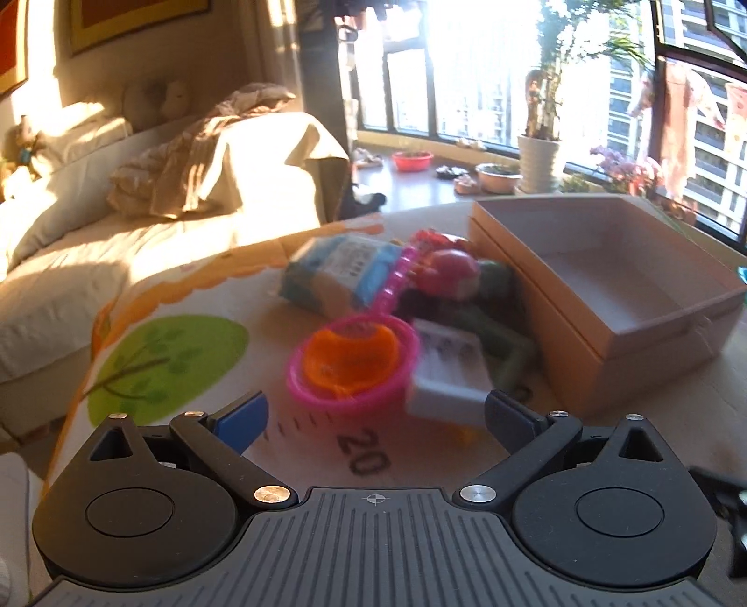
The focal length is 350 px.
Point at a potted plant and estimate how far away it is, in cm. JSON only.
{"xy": [564, 45], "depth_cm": 131.0}
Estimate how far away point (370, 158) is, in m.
2.992
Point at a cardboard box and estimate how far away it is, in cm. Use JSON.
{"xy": [626, 304], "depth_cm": 25.7}
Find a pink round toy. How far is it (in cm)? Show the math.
Location: (447, 275)
Edges: (419, 268), (479, 279)
Size in the image = √((479 − 419)² + (279 − 268)²) = 61 px
Physical size ≈ 4.1 cm
Depth = focal length × physical size ÷ size in the image = 350 × 4.1 ÷ 61 = 23.5 cm
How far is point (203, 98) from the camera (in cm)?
113.5
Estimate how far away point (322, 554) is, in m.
0.044
